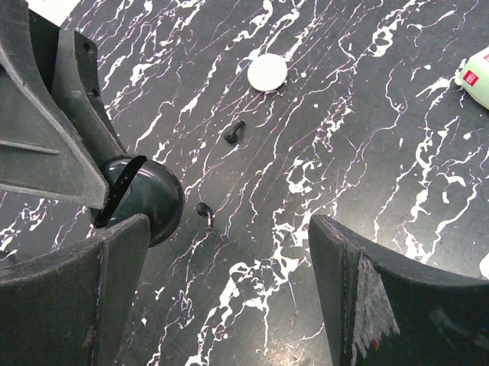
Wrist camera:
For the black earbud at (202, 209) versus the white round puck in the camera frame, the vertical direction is down.
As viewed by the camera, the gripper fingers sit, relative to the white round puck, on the left.
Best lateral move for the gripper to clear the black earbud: right.
